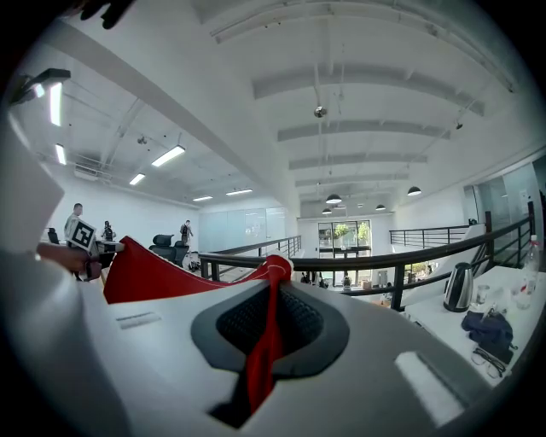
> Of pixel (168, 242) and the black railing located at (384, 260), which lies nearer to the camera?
The black railing located at (384, 260).
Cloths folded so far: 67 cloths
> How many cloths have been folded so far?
67 cloths
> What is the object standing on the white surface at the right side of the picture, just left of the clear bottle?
An electric kettle
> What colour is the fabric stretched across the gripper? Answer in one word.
Red
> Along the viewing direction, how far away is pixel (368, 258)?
0.7 m.
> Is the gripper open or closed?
Closed on the fabric
